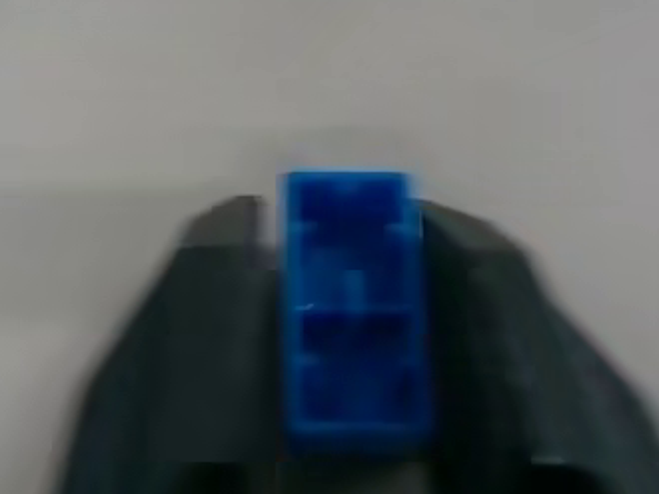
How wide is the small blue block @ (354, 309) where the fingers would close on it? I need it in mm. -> Close to 15 mm.
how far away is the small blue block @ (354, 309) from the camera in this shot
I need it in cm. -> Depth: 8.4 cm.
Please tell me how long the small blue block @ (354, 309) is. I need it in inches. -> Looks like 1.2 in.
